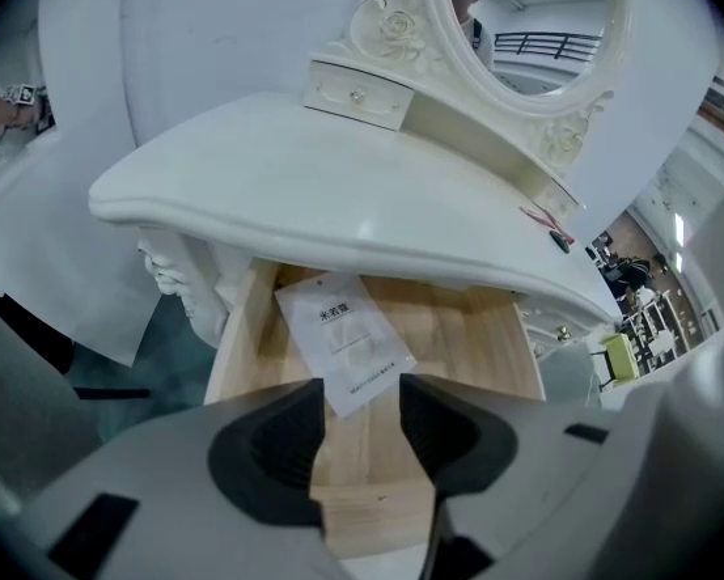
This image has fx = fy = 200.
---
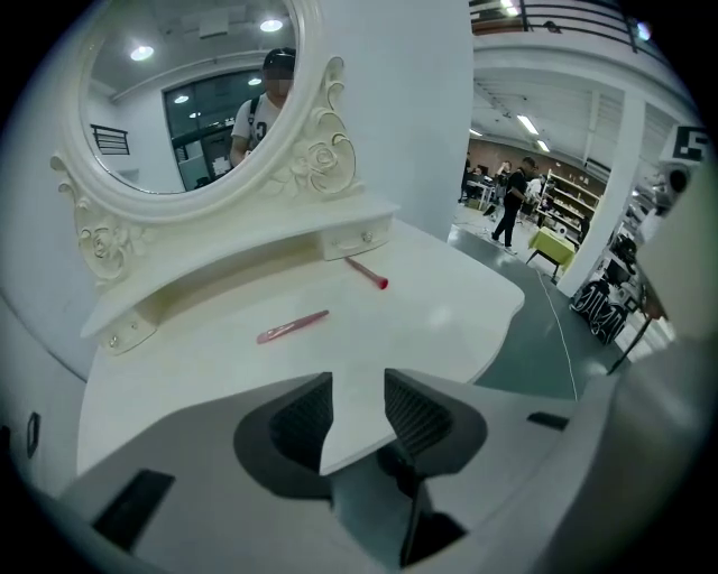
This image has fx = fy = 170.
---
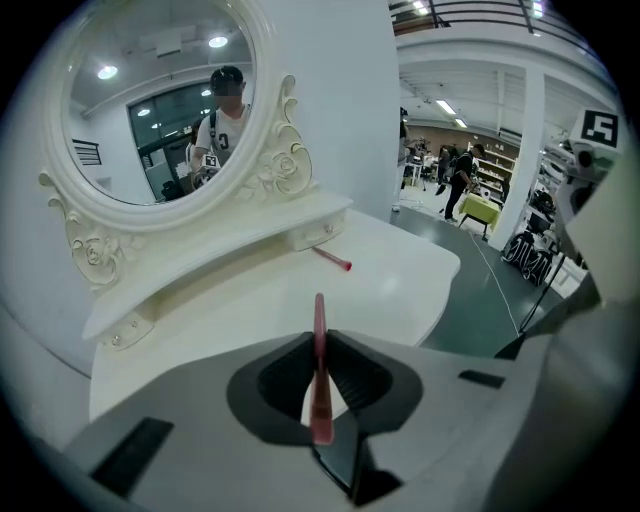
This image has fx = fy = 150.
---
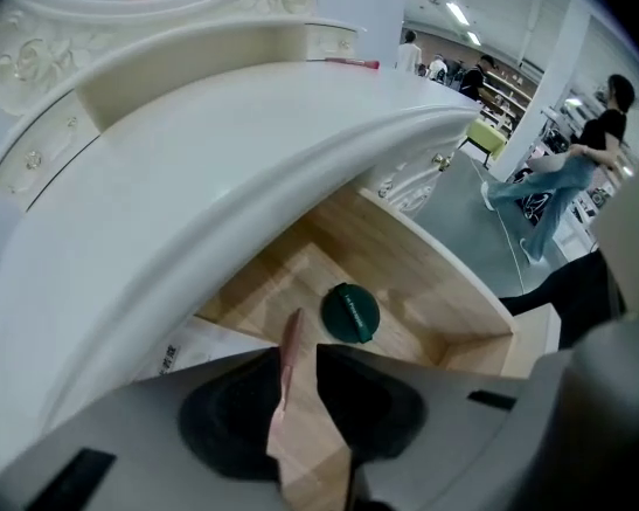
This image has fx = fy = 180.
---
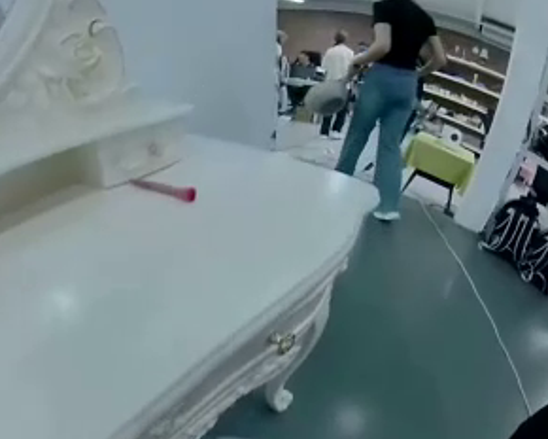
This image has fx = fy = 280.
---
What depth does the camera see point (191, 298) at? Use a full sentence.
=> Point (191, 298) sits 22.2 cm from the camera.
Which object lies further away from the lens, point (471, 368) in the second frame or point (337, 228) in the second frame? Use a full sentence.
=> Seen from the camera, of point (471, 368) in the second frame and point (337, 228) in the second frame the further one is point (337, 228) in the second frame.
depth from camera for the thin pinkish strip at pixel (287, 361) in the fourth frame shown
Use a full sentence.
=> The thin pinkish strip at pixel (287, 361) in the fourth frame shown has a depth from the camera of 13.8 cm.
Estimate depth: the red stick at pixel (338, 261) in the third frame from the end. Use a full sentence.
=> Looking through the camera, the red stick at pixel (338, 261) in the third frame from the end is about 32.7 cm away.
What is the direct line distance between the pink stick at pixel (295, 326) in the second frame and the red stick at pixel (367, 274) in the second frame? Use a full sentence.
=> From the pink stick at pixel (295, 326) in the second frame to the red stick at pixel (367, 274) in the second frame it is 15.4 cm.
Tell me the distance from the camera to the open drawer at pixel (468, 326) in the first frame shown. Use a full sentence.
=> The depth of the open drawer at pixel (468, 326) in the first frame shown is 28.2 cm.
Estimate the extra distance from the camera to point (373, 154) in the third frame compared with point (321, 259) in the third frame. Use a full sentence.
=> Depth-wise, point (373, 154) in the third frame exceeds point (321, 259) in the third frame by 20.3 cm.
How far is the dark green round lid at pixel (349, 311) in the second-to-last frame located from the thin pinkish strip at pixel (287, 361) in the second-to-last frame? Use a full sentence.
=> The 3D distance between the dark green round lid at pixel (349, 311) in the second-to-last frame and the thin pinkish strip at pixel (287, 361) in the second-to-last frame comes to 7.1 cm.
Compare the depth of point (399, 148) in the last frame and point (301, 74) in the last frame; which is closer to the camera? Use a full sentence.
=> Comparing point (399, 148) in the last frame with point (301, 74) in the last frame, the nearer to the camera is point (399, 148) in the last frame.
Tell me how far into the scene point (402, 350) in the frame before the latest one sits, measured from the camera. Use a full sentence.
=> Point (402, 350) in the frame before the latest one appears at a camera distance of 15.1 cm.
